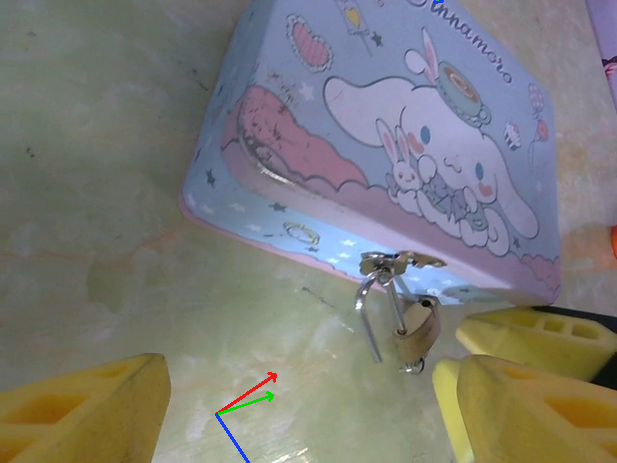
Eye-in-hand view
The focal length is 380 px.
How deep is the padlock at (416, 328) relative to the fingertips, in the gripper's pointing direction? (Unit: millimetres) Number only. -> 81
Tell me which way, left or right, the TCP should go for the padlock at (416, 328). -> right
